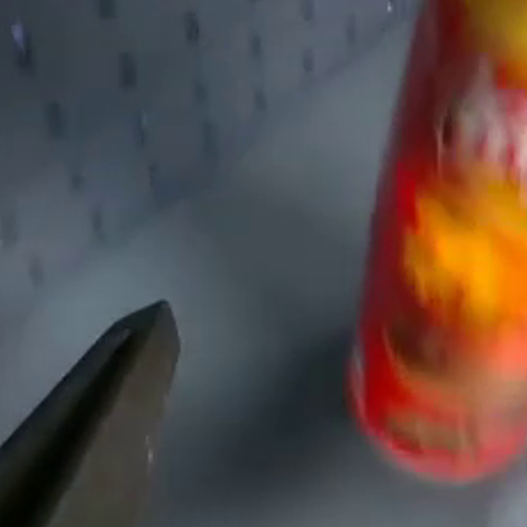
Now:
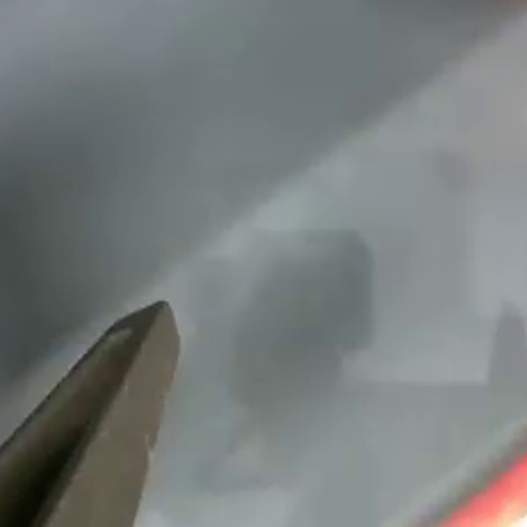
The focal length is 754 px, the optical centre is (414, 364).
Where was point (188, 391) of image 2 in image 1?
out of view
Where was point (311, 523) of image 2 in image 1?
out of view
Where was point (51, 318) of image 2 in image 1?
out of view
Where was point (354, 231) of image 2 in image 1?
out of view
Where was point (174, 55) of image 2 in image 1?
out of view
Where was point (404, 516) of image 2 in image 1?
out of view
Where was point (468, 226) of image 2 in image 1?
out of view
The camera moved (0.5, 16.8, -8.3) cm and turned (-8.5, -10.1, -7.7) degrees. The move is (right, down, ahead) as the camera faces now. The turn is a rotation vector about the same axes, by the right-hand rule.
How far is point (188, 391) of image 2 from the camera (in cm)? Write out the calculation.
Match in image 1: out of view, so can't triangulate
Depth by eye ~ 29.3 cm
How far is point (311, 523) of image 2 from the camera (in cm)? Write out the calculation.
Match in image 1: out of view, so can't triangulate
Depth by eye ~ 27.6 cm
